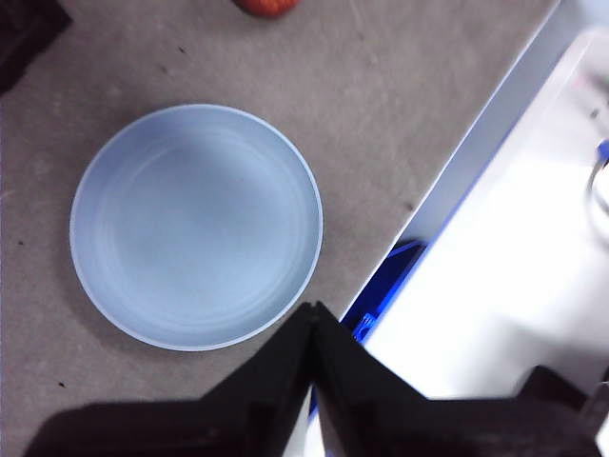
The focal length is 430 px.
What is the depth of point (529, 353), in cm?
35.6
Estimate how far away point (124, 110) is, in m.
0.386
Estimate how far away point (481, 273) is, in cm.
36.8
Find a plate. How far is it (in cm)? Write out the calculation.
Position in the image: (197, 224)
Edges: (69, 227), (322, 227)
Apparent size = 322 - 69 = 253 px
Actual size ≈ 20.0 cm
Distance = focal length × actual size / apparent size = 430 × 20.0 / 253 = 34.0 cm
